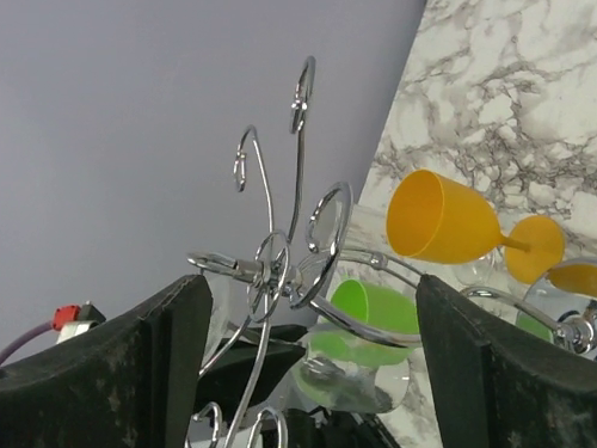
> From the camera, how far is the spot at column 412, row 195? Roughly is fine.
The camera is 18 inches from the spot at column 412, row 195.
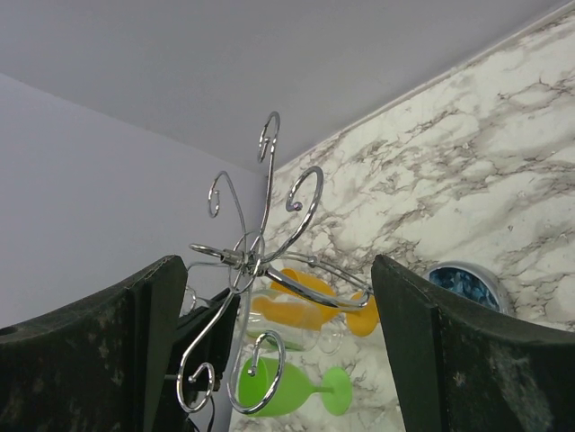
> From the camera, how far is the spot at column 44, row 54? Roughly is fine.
The camera is 27 inches from the spot at column 44, row 54.
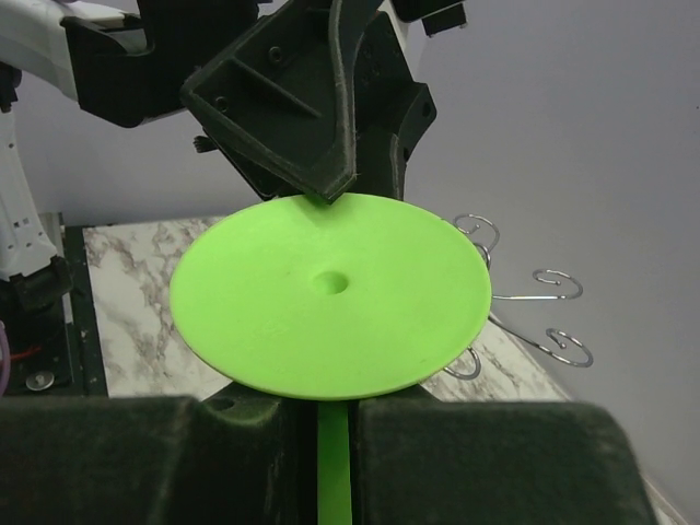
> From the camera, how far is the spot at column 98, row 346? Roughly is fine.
The camera is 24 inches from the spot at column 98, row 346.
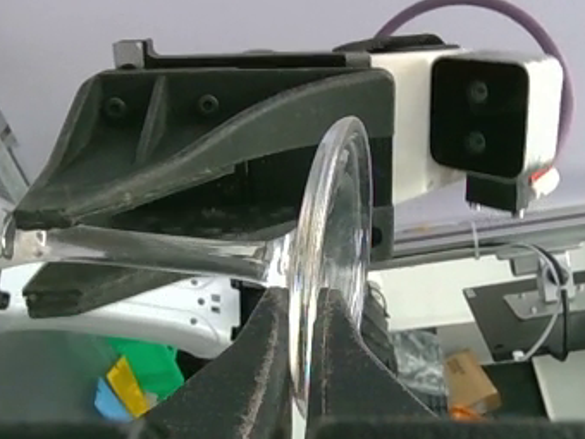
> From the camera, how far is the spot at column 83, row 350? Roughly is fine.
The camera is 35 inches from the spot at column 83, row 350.
